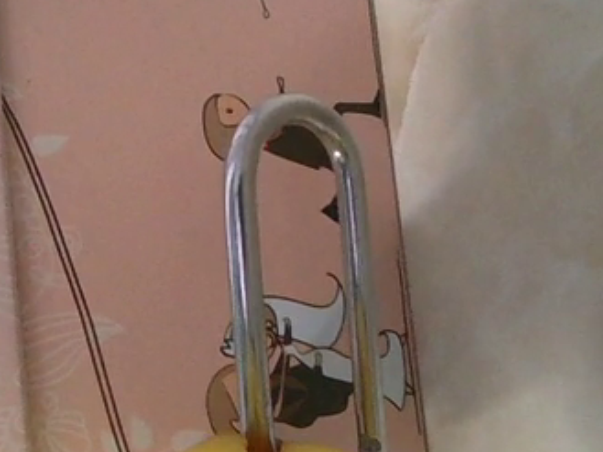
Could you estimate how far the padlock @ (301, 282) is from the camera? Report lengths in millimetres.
about 128 mm

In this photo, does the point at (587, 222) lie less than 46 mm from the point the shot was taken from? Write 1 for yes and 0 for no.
0

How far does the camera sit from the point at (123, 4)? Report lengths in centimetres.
about 12.0 cm

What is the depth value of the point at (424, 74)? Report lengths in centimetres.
about 13.0 cm

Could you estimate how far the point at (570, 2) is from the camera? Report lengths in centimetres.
about 9.9 cm

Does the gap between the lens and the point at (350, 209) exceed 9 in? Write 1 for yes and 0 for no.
0

